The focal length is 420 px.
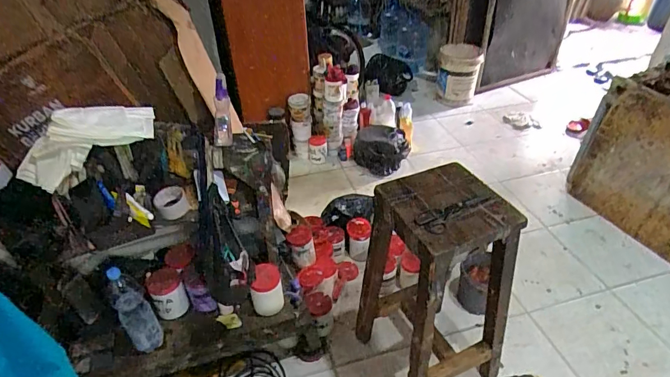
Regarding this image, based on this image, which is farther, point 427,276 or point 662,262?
point 662,262

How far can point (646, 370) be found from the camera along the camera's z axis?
1503mm

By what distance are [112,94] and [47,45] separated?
7.90 inches

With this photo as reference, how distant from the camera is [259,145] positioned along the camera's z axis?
119.8 centimetres

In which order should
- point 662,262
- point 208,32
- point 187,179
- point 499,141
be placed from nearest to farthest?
point 187,179, point 208,32, point 662,262, point 499,141

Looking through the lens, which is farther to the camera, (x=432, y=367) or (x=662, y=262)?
(x=662, y=262)

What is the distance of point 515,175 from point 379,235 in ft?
5.376

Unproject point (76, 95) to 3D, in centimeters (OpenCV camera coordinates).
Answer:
(-76.7, -27.5, 126.2)

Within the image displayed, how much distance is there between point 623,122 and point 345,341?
1603 millimetres

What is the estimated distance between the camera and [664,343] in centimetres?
158.1

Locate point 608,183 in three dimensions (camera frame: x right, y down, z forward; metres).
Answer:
(1.333, -0.024, 2.054)

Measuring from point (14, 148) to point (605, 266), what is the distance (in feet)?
7.575

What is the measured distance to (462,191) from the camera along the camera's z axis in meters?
1.166

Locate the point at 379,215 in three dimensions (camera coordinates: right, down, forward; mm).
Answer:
(122, 75, 1167)

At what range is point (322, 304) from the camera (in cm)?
156.7

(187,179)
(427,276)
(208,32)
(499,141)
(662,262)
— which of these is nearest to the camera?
(427,276)

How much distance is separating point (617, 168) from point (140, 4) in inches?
82.75

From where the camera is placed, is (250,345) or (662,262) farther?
(662,262)

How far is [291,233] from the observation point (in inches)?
65.92

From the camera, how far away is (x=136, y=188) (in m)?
1.110

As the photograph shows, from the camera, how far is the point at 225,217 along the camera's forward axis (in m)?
1.211

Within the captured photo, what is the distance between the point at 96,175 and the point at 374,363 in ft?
3.674

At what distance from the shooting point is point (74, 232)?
1.080 meters
